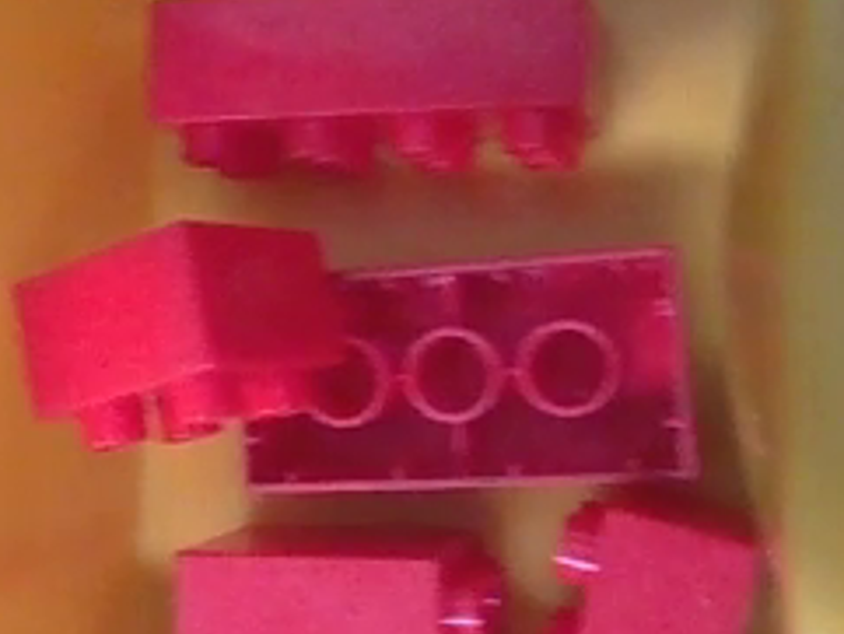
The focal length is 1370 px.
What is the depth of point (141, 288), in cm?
17.4
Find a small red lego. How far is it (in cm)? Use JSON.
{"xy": [208, 324], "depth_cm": 17.1}
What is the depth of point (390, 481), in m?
0.192
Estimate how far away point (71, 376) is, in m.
0.180
